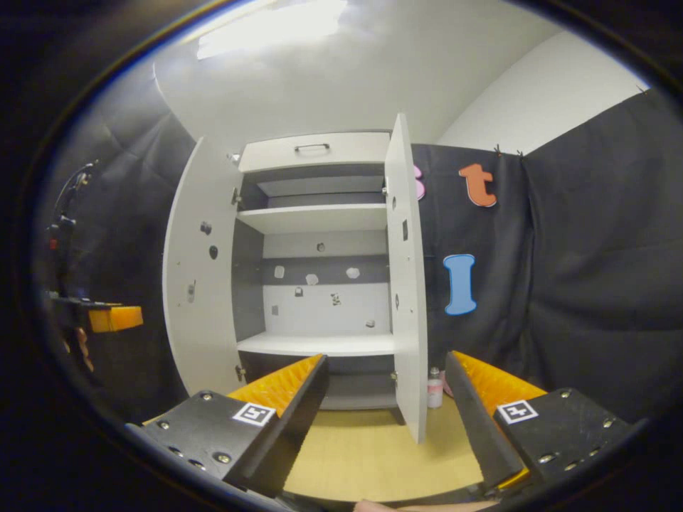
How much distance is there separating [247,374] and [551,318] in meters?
1.299

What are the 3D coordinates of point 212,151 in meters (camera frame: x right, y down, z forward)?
(-0.357, -0.304, 0.475)

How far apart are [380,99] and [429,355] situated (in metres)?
2.350

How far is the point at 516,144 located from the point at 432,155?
706 mm

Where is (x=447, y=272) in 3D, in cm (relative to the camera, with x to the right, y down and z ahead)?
(48.0, 8.3, 95.5)

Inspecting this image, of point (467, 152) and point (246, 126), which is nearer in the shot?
point (467, 152)

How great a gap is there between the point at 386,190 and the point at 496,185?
81.2cm

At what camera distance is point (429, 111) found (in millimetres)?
1782

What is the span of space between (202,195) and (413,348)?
1.958 ft

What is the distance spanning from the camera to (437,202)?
1.006m

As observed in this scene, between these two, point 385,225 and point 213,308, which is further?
point 385,225

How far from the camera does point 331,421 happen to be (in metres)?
0.584

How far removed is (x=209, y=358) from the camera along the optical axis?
17.37 inches

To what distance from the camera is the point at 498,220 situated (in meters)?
0.951

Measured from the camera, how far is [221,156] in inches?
20.78

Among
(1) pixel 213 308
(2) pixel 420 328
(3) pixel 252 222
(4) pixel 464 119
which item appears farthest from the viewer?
(4) pixel 464 119

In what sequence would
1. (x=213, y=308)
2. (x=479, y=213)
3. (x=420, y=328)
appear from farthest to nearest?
1. (x=479, y=213)
2. (x=213, y=308)
3. (x=420, y=328)

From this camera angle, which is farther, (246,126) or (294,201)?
(246,126)

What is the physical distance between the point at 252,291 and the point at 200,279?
31.6 centimetres

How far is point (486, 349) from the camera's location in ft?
2.887

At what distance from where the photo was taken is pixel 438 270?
0.961 meters

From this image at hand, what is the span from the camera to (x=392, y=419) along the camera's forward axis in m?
0.572

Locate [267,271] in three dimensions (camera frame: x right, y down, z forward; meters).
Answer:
(-0.307, 0.068, 0.901)
